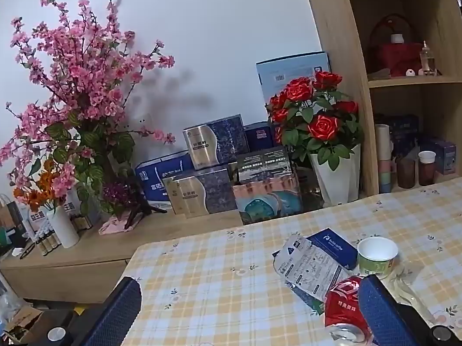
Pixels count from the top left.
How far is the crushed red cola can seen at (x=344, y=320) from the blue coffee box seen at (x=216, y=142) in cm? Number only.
74.0

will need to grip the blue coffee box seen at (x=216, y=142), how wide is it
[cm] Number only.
21.0

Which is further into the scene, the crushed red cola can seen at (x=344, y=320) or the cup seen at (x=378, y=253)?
cup

